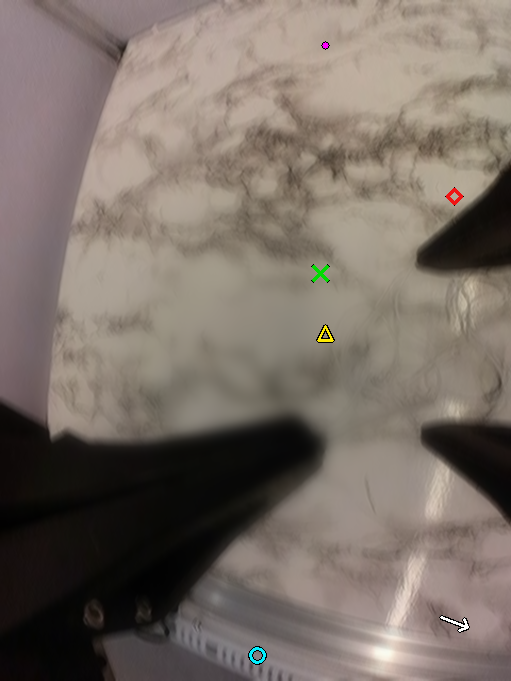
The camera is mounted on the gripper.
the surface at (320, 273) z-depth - 280 mm
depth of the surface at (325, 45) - 285 mm
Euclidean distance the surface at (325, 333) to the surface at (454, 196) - 148 mm
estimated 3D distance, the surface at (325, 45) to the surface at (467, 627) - 554 mm
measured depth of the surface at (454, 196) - 233 mm
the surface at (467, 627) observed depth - 201 mm
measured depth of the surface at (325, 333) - 276 mm
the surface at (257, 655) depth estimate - 283 mm
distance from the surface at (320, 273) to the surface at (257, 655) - 374 mm
